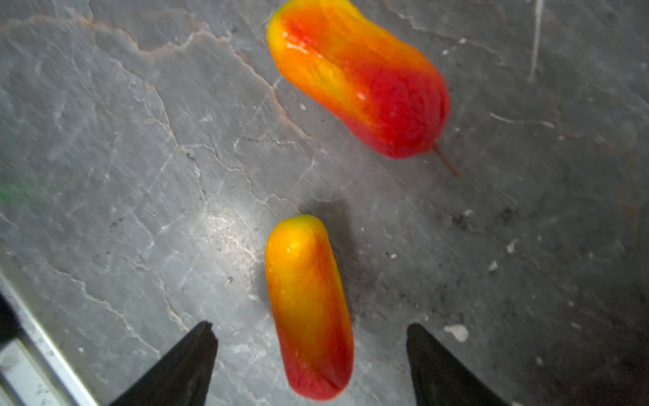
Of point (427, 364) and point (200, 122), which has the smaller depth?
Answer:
Point (427, 364)
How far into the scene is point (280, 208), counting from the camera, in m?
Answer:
0.124 meters
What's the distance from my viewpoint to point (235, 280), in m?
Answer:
0.129 meters
